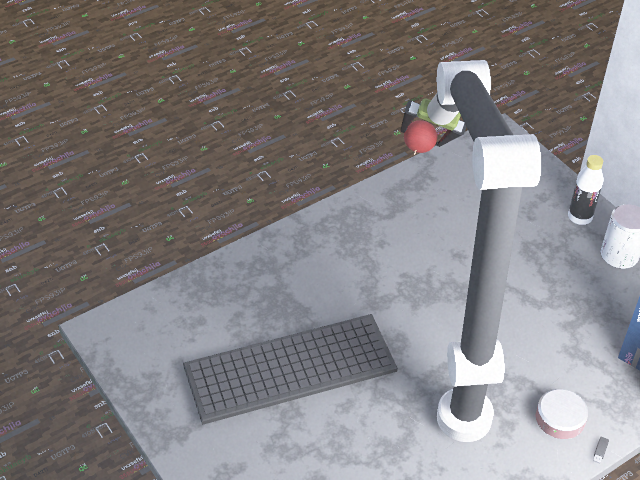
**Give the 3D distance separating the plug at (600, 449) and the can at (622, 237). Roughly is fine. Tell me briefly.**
0.4 m or so.

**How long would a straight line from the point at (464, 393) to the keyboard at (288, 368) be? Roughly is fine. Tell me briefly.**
About 0.3 m.

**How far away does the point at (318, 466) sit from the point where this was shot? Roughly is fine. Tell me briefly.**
It's 1.9 m away.

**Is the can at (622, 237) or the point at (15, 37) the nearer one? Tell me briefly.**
Looks like the can at (622, 237).

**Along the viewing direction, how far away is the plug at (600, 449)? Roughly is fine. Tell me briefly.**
Somewhere near 1.9 m.

